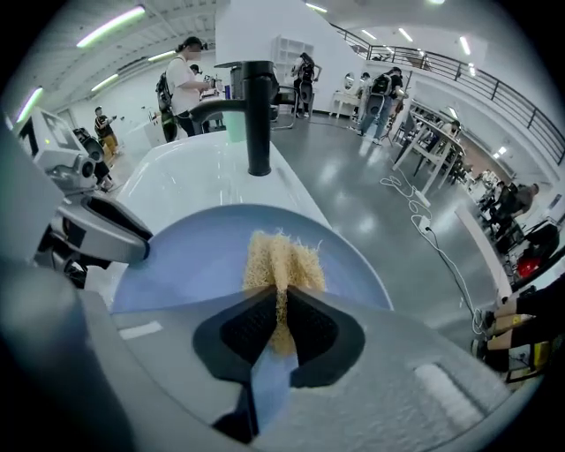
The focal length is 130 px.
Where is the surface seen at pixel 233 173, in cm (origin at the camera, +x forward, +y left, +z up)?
(23.7, 9.2, 9.4)

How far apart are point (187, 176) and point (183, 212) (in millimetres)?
108

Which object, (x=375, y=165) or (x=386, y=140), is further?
(x=386, y=140)

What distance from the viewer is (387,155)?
65.81 inches

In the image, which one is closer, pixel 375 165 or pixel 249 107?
pixel 249 107

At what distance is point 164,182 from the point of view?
0.716 ft

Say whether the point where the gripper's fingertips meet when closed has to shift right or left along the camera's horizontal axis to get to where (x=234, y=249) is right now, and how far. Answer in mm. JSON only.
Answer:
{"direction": "left", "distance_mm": 43}

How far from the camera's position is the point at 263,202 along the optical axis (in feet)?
0.620

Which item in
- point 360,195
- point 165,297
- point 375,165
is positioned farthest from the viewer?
point 375,165

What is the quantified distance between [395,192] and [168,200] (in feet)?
5.298

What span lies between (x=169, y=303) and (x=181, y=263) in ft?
0.140

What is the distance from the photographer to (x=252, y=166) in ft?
0.725

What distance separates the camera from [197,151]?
30.1 centimetres

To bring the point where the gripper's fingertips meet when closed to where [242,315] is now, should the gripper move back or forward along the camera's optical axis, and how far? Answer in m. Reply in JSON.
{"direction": "back", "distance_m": 0.044}

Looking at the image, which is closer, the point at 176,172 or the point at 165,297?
the point at 165,297

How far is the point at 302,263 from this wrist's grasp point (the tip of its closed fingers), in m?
0.031

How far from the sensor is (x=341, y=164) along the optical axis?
1339 mm

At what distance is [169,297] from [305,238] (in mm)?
150

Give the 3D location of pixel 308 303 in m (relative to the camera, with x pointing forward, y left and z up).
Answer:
(0.076, -0.016, -0.050)

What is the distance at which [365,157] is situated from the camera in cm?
152.5

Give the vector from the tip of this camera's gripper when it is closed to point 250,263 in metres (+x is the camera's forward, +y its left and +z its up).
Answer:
(0.013, 0.023, 0.015)

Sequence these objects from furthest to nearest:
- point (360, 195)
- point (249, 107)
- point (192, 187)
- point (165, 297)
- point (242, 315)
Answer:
point (360, 195) → point (192, 187) → point (249, 107) → point (165, 297) → point (242, 315)

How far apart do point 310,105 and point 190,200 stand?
364.4 centimetres

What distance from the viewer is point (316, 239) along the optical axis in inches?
5.01

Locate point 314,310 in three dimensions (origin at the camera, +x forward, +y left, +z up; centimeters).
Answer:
(7.0, -1.9, -5.2)

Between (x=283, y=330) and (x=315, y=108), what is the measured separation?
14.878 feet

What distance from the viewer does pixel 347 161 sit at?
1.390 m
